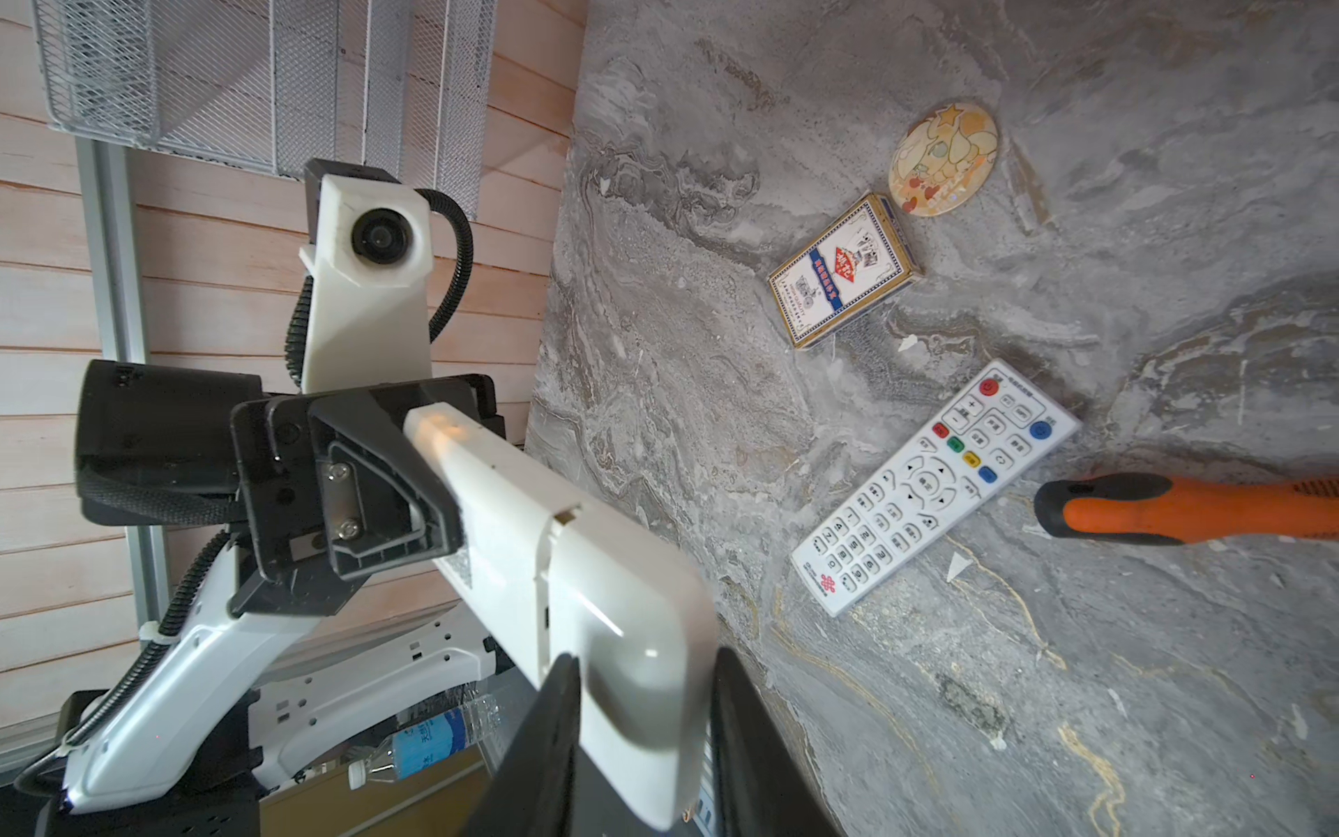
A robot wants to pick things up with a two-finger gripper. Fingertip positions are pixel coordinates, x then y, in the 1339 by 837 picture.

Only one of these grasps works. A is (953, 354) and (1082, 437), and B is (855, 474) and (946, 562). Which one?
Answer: B

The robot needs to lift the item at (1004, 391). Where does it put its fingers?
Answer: [[873, 456], [959, 550]]

